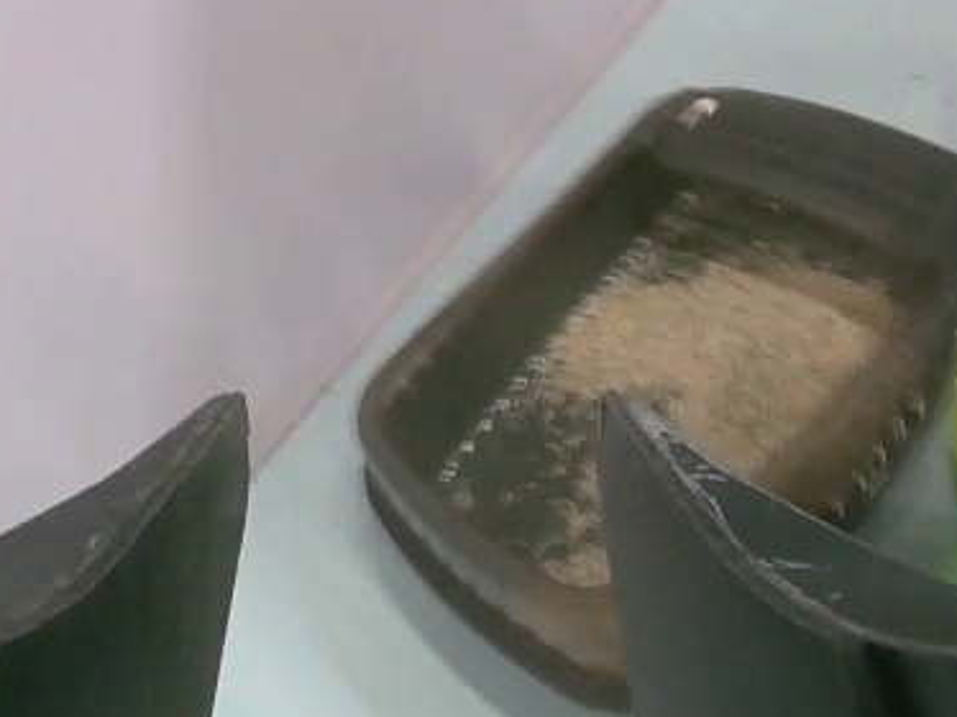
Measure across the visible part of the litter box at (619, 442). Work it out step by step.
Real size ≈ 35.3 cm
Edge pixels: (450, 606), (930, 144)
Size in pixels = √((930 − 450)² + (606 − 144)²) = 666 px
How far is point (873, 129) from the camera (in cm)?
55.8
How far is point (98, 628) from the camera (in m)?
0.083
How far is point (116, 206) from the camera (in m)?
0.593
